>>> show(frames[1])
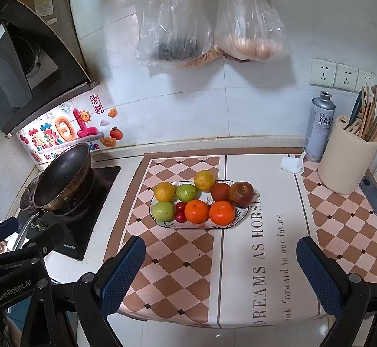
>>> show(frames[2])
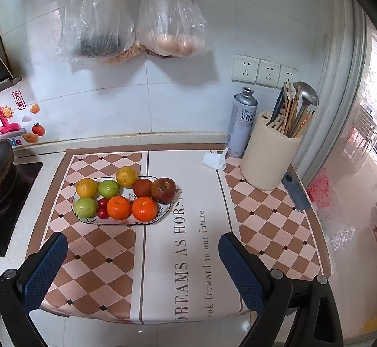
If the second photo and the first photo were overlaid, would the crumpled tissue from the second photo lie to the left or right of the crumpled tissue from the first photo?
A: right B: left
B
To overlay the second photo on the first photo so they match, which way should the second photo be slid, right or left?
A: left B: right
B
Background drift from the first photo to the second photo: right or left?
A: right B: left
B
